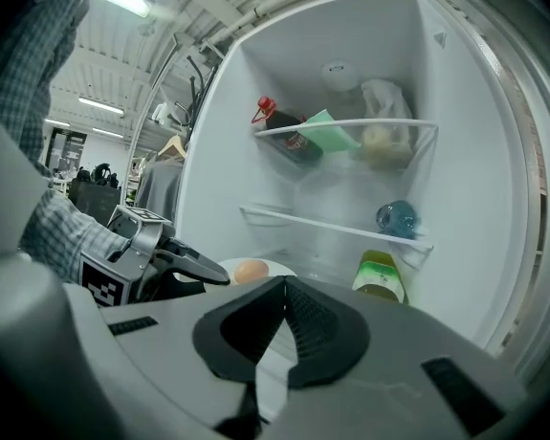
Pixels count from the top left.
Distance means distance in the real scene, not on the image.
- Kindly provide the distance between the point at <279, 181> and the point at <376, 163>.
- 323 millimetres
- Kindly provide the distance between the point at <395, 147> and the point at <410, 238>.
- 212 millimetres
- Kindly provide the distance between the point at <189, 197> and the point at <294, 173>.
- 398 millimetres
